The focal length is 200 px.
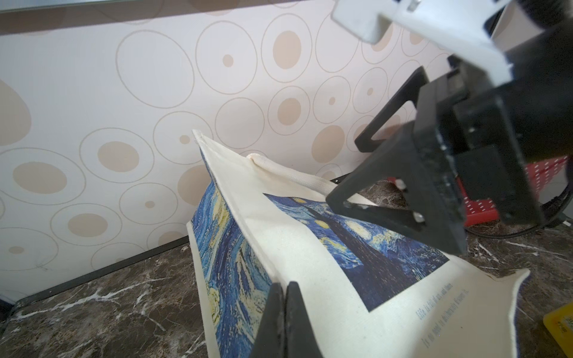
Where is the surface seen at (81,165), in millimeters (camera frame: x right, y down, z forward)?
(-341, -20, 336)

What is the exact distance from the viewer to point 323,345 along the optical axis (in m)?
0.098

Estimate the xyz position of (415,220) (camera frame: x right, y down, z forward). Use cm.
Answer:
(7.7, 2.3, 11.7)

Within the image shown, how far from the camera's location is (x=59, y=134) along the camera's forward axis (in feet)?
0.994

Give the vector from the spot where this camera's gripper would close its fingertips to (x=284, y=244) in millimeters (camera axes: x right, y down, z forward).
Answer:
(0, -11, 32)

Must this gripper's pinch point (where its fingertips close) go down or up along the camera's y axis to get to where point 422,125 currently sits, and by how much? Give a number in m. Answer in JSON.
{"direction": "up", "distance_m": 0.073}

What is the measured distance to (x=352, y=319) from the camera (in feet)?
0.368

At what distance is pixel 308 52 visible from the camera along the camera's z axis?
39.2 cm

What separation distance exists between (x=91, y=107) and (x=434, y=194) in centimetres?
43.1

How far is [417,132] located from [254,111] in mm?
362

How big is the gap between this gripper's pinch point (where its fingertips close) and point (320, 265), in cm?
3.9

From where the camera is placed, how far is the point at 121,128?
0.333 metres

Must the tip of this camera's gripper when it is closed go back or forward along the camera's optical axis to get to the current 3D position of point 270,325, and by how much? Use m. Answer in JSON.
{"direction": "back", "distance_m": 0.027}

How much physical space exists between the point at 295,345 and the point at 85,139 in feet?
1.401

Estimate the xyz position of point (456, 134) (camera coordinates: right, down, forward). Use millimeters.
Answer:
(81, -19, 94)

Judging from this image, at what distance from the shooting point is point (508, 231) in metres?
0.425

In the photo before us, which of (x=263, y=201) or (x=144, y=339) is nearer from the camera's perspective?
(x=263, y=201)

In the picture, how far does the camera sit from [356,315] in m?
0.115

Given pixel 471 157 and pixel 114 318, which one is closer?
pixel 471 157

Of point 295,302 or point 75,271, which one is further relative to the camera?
point 75,271

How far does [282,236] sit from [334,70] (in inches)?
16.25

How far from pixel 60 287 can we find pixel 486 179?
690 millimetres

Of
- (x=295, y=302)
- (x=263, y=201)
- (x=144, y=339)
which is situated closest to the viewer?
(x=295, y=302)

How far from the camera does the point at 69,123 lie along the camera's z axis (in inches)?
11.84

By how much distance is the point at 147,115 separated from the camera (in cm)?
33.8

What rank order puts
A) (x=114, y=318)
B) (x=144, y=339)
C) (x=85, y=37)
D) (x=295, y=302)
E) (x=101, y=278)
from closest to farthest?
(x=295, y=302) → (x=85, y=37) → (x=144, y=339) → (x=114, y=318) → (x=101, y=278)

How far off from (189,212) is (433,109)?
49.3 centimetres
